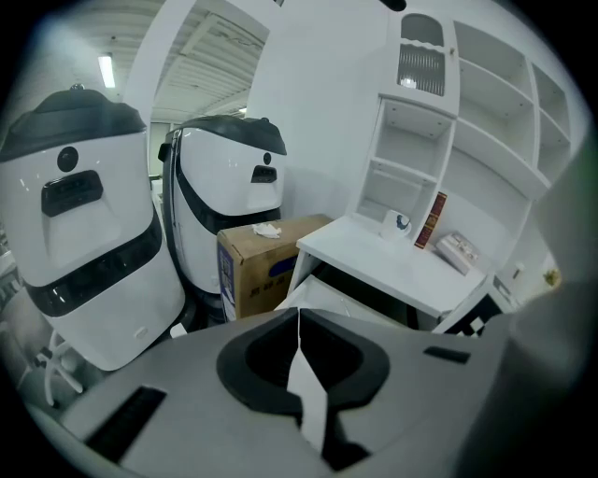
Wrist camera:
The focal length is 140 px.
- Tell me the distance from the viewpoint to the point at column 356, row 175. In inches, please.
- 28.6 in
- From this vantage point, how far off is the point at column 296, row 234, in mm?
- 503 mm
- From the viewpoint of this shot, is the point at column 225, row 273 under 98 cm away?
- yes
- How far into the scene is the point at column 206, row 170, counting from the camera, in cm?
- 44.3 cm
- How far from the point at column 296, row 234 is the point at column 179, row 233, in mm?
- 582 mm
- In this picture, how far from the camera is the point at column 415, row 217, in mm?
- 511 mm
